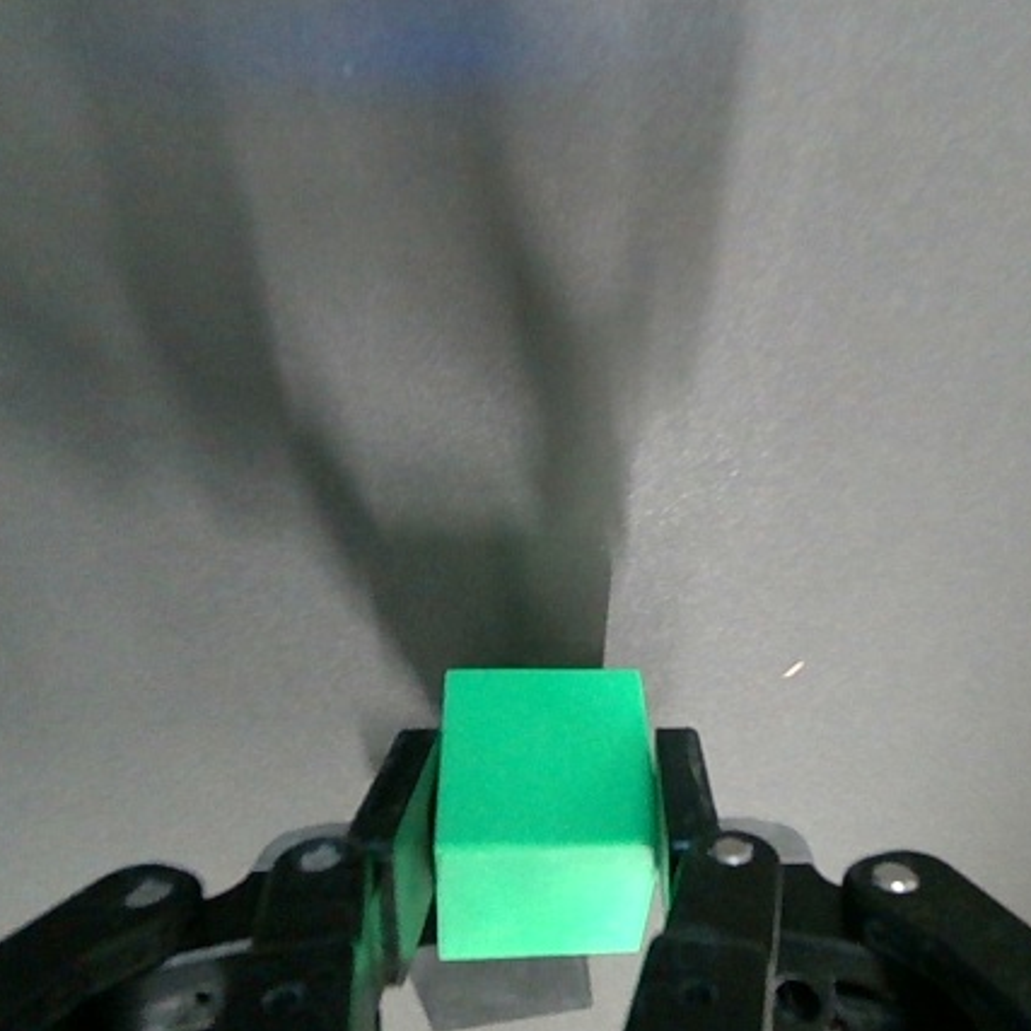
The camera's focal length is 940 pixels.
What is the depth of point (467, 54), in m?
0.12
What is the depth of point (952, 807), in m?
0.23
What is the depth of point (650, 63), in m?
0.12
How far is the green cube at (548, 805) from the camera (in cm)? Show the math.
Real size ≈ 4.5 cm
Edge pixels: (548, 670), (548, 954)
Size in pixels = 954 - 670 = 284 px
Distance from the camera = focal length * real size / size in pixels = 940 * 4.5 / 284 = 14.9 cm
